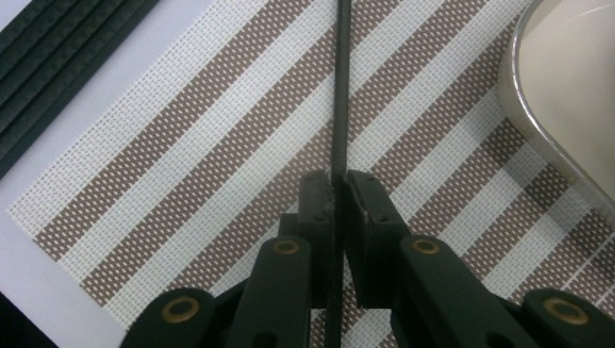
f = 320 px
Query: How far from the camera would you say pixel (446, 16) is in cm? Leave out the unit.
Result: 11.4
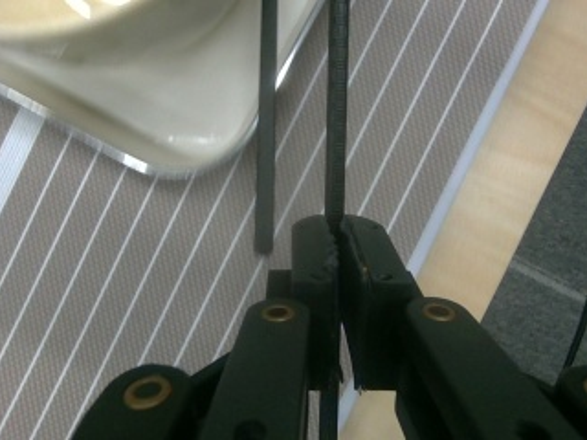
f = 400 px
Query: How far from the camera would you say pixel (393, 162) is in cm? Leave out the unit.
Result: 15.8
